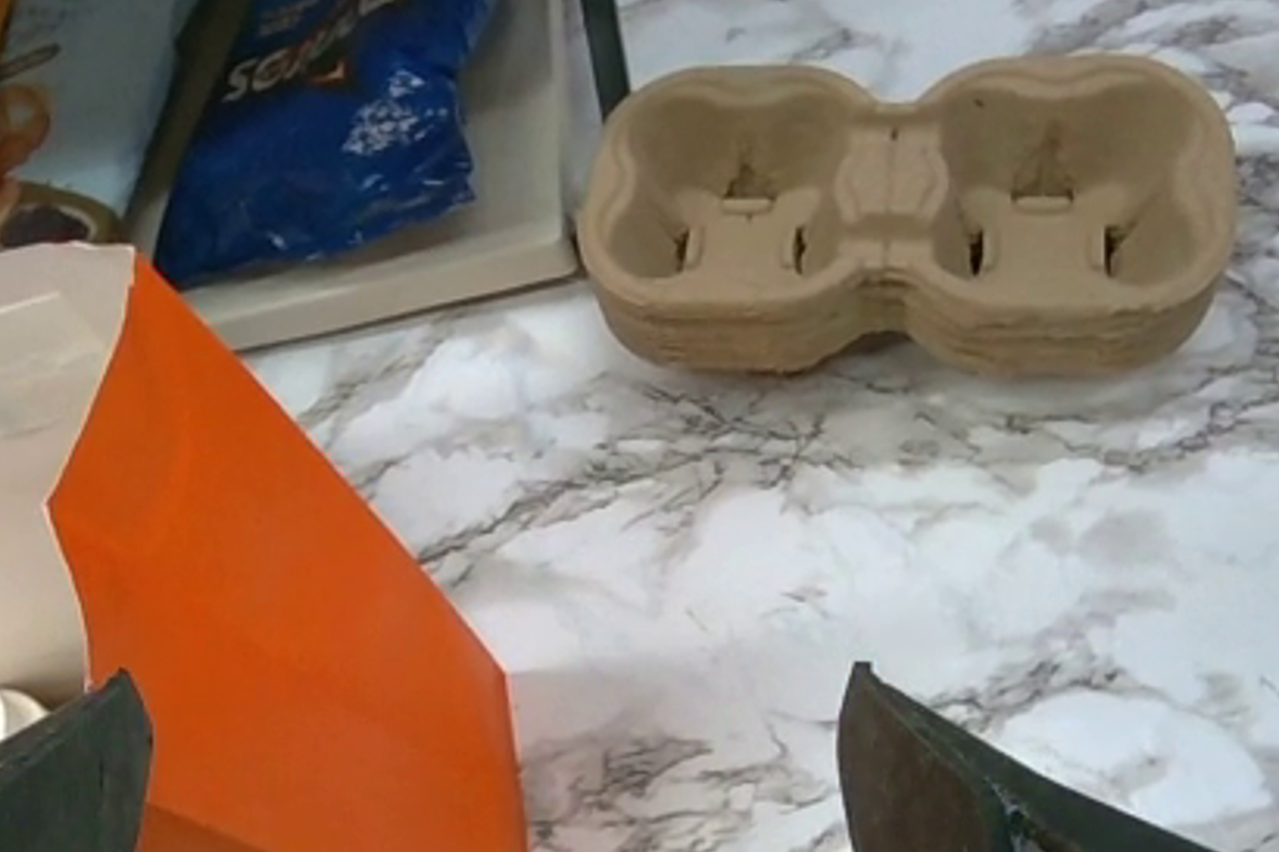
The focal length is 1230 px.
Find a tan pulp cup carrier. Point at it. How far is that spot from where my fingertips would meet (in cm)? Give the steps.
Where the fingertips would meet: pixel (488, 721), depth ≈ 14.9 cm
Tan pulp cup carrier: pixel (1034, 223), depth ≈ 44.8 cm
Forward = object depth - fingertip depth = 44.8 - 14.9 = 29.9 cm
Right of the fingertips ≈ 18.8 cm
Down from the fingertips ≈ -14.3 cm
Straight-line distance = √(forward² + right² + down²) = √(29.9² + 18.8² + (-14.3)²) = 38.1 cm
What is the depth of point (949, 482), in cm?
45.9
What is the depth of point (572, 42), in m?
0.586
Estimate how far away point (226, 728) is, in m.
0.239
